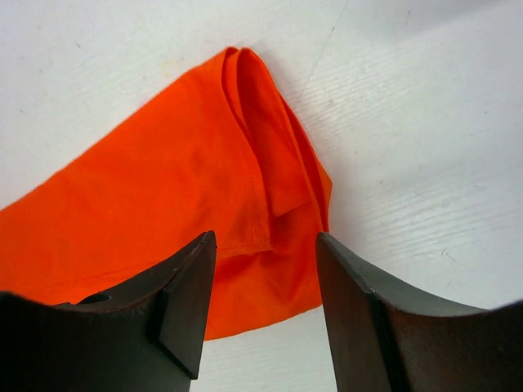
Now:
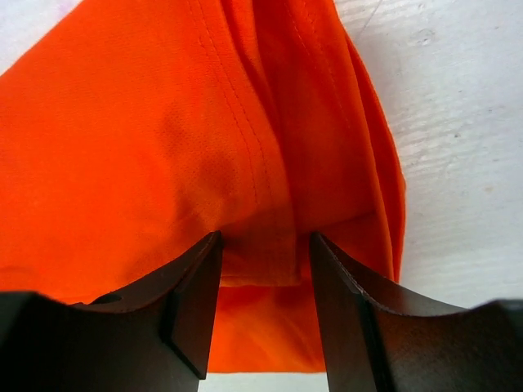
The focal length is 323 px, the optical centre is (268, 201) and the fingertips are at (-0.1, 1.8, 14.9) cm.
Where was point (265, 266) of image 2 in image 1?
[251, 237]
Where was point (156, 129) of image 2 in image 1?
[188, 159]
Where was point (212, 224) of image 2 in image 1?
[218, 212]
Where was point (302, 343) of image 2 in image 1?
[279, 294]
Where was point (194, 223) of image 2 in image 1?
[208, 212]
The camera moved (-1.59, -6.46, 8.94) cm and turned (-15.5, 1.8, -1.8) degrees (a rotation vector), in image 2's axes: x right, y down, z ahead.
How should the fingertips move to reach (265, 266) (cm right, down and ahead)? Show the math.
Match in image 1: (251, 237)
Lens distortion: small
Corrected for the turn = (251, 237) rotated by (15.5, -1.8, 1.8) degrees = (241, 148)
Disparity in y = 148 - 266 = -118 px
Pixels from centre = 148 - 201 = -53 px
Depth = (focal length × move down - pixels from centre × move ahead) / disparity = (323 × (-6.46) - (-53) × 8.94) / (-118) = (-2086.58 - (-473.82)) / (-118) = -1612.76 / (-118) = 13.7 cm
Right of the camera = (x - centre x) × depth / focal length = (265 - 268) × 13.7 / 323 = -0.1 cm
Down from the camera = (y - centre y) × depth / focal length = (266 - 201) × 13.7 / 323 = 2.8 cm
Offset = (right, down, depth) - fingertips = (-0.1, 2.8, 13.7) - (-0.1, 1.8, 14.9) = (0.0, 1.0, -1.2) cm
Between the fingers? yes
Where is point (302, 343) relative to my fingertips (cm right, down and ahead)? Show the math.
Match in image 1: (279, 294)
Lens distortion: small
Corrected for the turn = (279, 294) rotated by (15.5, -1.8, 1.8) degrees = (267, 204)
Disparity in y = 204 - 343 = -139 px
Pixels from centre = 204 - 201 = 3 px
Depth = (focal length × move down - pixels from centre × move ahead) / disparity = (323 × (-6.46) - 3 × 8.94) / (-139) = (-2086.58 - 26.82) / (-139) = -2113.4 / (-139) = 15.2 cm
Right of the camera = (x - centre x) × depth / focal length = (302 - 268) × 15.2 / 323 = 1.6 cm
Down from the camera = (y - centre y) × depth / focal length = (343 - 201) × 15.2 / 323 = 6.7 cm
Offset = (right, down, depth) - fingertips = (1.6, 6.7, 15.2) - (-0.1, 1.8, 14.9) = (1.7, 4.9, 0.3) cm
Between the fingers? no
